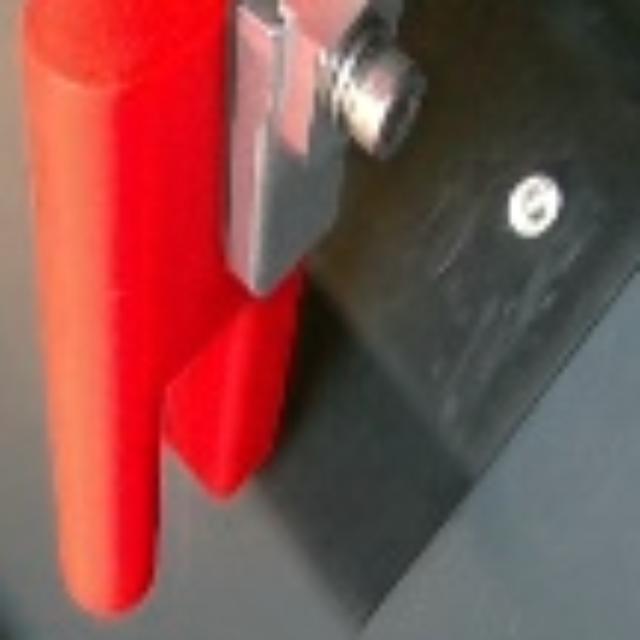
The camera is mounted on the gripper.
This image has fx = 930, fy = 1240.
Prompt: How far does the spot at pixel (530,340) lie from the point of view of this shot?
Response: around 21.9 cm

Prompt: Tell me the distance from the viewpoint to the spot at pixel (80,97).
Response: around 11.2 cm

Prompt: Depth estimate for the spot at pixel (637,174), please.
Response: around 20.7 cm

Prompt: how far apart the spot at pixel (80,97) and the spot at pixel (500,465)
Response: around 14.6 cm

